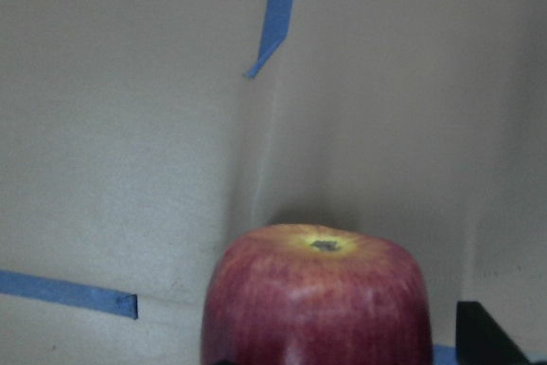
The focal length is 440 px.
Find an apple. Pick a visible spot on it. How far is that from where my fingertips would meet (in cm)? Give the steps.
Where the fingertips would meet: pixel (337, 318), depth ≈ 16.0 cm
Apple: pixel (312, 305), depth ≈ 13.1 cm
Ahead = object depth − fingertip depth = 13.1 − 16.0 = -2.9 cm
Right of the fingertips ≈ -0.9 cm
Down from the fingertips ≈ -1.4 cm
Straight-line distance = √(ahead² + right² + down²) = √((-2.9)² + (-0.9)² + (-1.4)²) = 3.3 cm
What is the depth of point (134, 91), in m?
0.177
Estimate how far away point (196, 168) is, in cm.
17.9
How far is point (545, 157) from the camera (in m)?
0.176
